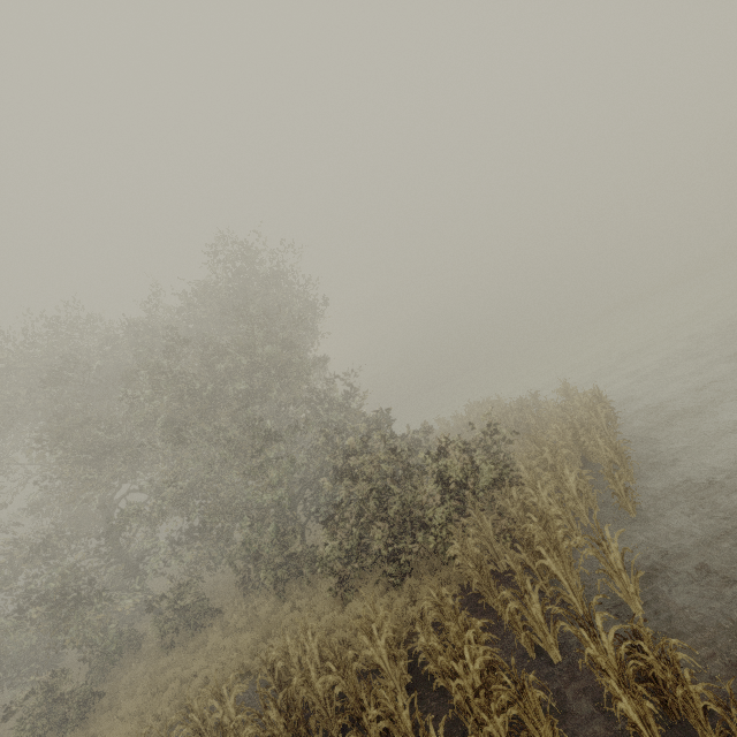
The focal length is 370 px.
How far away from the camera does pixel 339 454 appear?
13.8 m

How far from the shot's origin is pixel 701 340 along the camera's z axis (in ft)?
68.7

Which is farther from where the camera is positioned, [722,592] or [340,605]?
[340,605]

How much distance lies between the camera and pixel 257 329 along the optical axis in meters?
15.8

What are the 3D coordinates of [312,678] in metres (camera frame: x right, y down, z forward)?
(-1.14, 6.34, 7.52)

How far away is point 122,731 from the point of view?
35.0 ft

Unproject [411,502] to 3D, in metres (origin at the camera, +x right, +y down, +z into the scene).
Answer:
(1.38, 4.28, 11.75)

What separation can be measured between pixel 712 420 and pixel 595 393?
15.8ft

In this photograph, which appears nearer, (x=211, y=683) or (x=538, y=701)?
(x=538, y=701)

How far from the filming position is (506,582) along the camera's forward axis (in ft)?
31.3

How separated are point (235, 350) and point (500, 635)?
13.4 m

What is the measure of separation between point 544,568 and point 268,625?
359 inches

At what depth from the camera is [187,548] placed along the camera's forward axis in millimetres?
18500

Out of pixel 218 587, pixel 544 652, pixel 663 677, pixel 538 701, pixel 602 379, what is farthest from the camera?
pixel 602 379

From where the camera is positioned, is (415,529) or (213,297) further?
(213,297)

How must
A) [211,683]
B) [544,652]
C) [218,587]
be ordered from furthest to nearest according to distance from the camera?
[218,587]
[211,683]
[544,652]

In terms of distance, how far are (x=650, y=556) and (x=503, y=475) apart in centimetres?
385

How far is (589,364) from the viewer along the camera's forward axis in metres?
29.8

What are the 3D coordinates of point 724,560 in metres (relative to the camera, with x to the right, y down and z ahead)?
(6.88, 3.70, 7.11)

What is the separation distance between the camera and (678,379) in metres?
17.1
